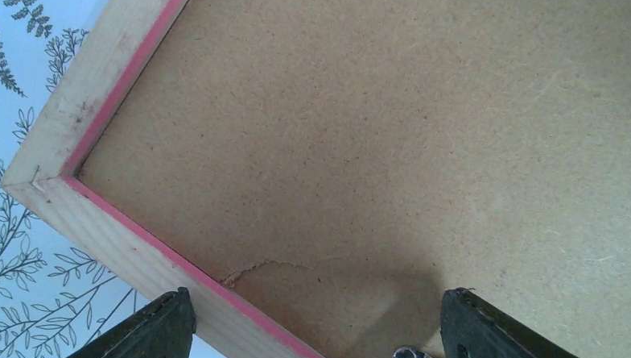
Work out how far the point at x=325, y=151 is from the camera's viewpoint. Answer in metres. About 0.10 metres.
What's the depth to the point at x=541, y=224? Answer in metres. I'd say 0.10 metres.
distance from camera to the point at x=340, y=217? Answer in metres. That's 0.10 metres.
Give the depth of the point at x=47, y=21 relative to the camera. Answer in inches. The point at x=47, y=21 sits about 5 inches away.
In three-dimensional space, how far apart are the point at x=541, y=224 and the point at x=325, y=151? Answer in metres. Straight line: 0.06 metres.
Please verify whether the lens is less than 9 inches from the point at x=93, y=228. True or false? True
